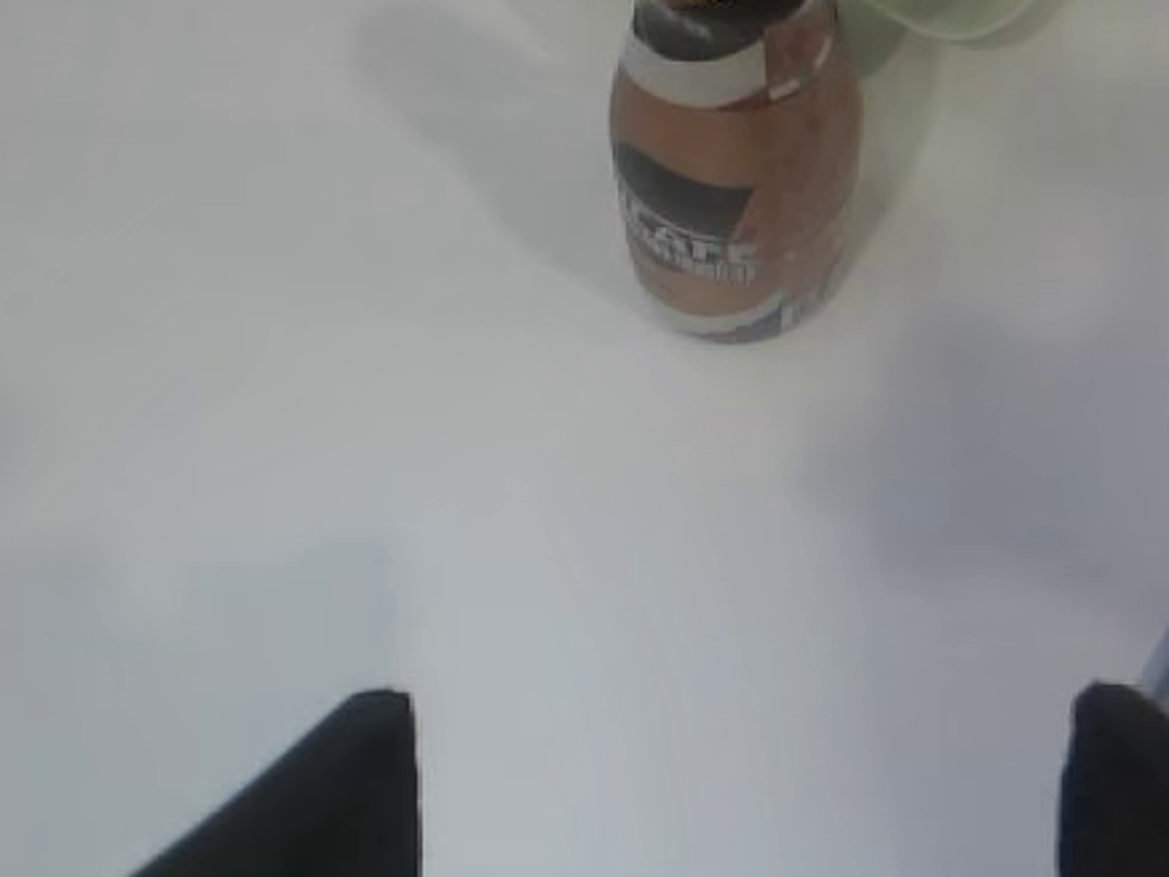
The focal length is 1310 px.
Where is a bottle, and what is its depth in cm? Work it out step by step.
Pixel: (734, 84)
Endpoints: (613, 89), (857, 89)
Span in the image = 857 - 613 = 244 px
True span ~ 5.1 cm
Distance from the camera = focal length * true span / span in the image = 1310 * 5.1 / 244 = 27.4 cm
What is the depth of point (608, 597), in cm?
33.8
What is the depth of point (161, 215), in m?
0.374
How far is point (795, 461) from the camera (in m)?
0.347
